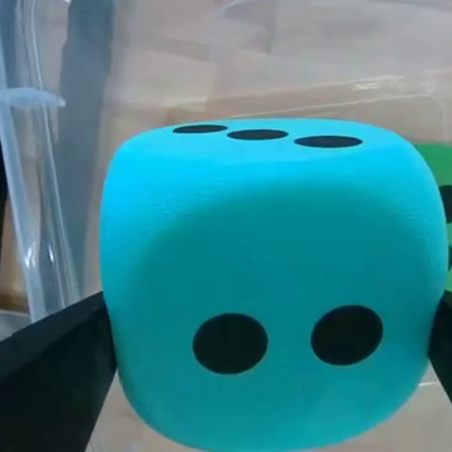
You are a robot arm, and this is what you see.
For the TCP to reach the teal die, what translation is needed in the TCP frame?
5mm left, then 19mm up, then 24mm back
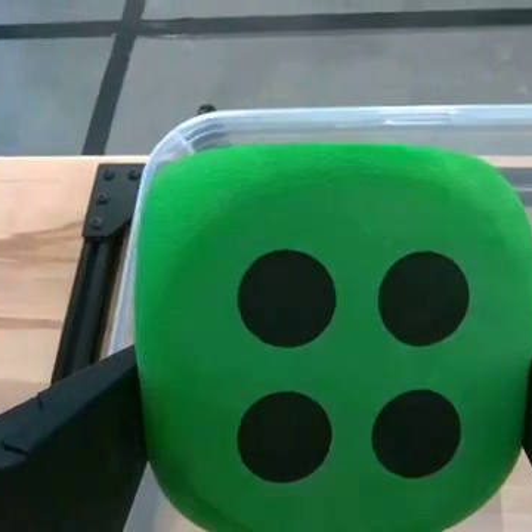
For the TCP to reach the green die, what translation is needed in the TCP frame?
3mm left, then 16mm up, then 21mm back
